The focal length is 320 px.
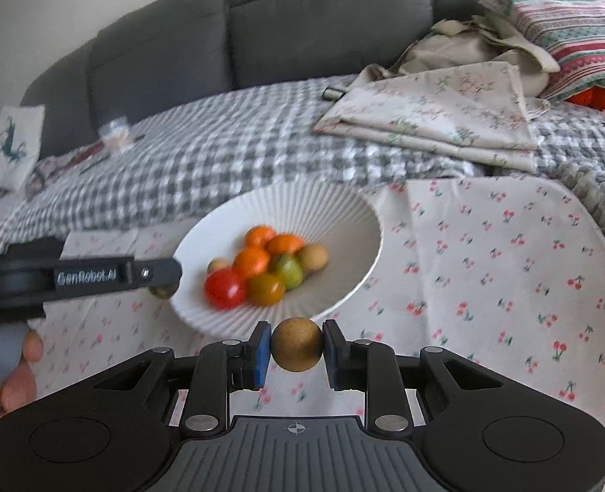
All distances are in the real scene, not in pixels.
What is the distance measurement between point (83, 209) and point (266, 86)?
545 millimetres

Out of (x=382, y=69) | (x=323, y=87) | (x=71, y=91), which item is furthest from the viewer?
(x=71, y=91)

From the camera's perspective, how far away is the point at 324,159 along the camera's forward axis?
40.4 cm

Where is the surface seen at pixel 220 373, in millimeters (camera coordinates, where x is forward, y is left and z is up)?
(76, 21, -32)

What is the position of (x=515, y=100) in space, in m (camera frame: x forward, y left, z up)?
(0.367, -0.315, 0.216)

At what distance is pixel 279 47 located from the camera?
739 mm

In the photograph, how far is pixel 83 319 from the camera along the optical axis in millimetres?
342

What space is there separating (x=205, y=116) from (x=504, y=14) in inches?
26.80

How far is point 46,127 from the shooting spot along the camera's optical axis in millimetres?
928

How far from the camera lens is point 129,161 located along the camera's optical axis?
529 millimetres

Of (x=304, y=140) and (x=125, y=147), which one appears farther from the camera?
(x=125, y=147)

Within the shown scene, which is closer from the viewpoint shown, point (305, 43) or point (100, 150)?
point (305, 43)

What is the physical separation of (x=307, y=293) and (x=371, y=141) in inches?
9.19

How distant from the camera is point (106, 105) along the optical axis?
90.8cm

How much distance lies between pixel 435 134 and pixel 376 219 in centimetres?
17.3

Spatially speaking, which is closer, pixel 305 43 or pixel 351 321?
pixel 351 321

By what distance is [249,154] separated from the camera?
1.441 feet

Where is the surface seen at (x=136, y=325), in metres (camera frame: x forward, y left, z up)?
(0.316, 0.182, -0.087)

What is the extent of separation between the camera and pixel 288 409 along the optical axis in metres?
0.217

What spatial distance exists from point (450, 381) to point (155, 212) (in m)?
0.470

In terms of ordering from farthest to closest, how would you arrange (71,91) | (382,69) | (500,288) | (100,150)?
(71,91)
(100,150)
(382,69)
(500,288)

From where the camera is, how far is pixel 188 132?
576 millimetres

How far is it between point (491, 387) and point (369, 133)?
37.9 cm
